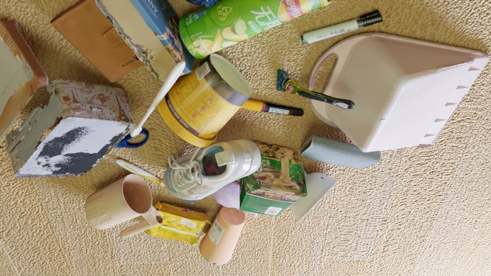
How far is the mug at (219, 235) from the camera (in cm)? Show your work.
Edge pixels: (232, 207), (210, 262)
Actual span ≈ 13.0 cm
Span in the image = √((232 − 210)² + (262 − 207)²) = 59 px
Focal length ≈ 440 px
Distance = focal length × actual span ÷ span in the image = 440 × 13.0 ÷ 59 = 96.9 cm
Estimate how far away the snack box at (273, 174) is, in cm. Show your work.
Edge pixels: (274, 144), (274, 216)
Actual span ≈ 13.8 cm
Span in the image = 216 − 144 = 72 px
Distance = focal length × actual span ÷ span in the image = 440 × 13.8 ÷ 72 = 84.3 cm
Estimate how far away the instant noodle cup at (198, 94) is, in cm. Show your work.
Edge pixels: (233, 64), (176, 133)
Actual span ≈ 14.6 cm
Span in the image = √((233 − 176)² + (133 − 64)²) = 89 px
Distance = focal length × actual span ÷ span in the image = 440 × 14.6 ÷ 89 = 72.2 cm
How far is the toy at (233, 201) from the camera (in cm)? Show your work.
Edge pixels: (235, 181), (255, 217)
Actual span ≈ 8.7 cm
Span in the image = √((255 − 235)² + (217 − 181)²) = 41 px
Distance = focal length × actual span ÷ span in the image = 440 × 8.7 ÷ 41 = 93.4 cm
